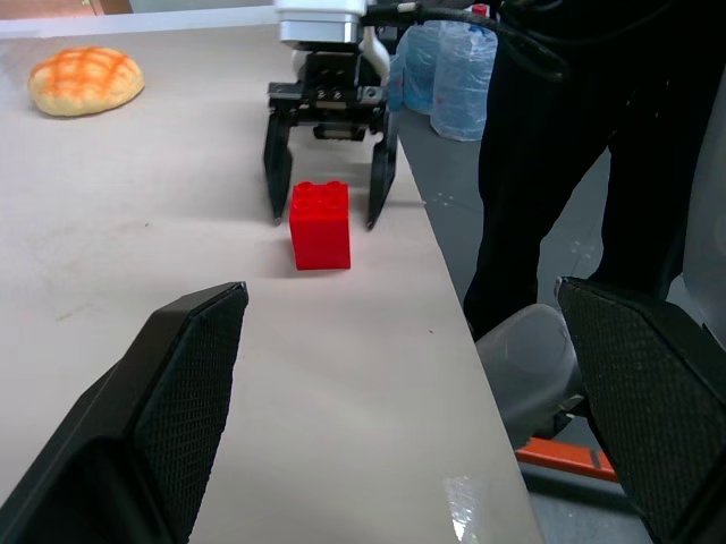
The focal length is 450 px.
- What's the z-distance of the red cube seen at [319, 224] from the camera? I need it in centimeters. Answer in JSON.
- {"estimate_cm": 22.2}
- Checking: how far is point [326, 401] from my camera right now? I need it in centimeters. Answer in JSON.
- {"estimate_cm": 18.4}
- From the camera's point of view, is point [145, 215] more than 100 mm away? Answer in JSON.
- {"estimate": true}
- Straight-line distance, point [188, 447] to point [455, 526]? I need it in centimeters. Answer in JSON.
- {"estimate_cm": 11.5}
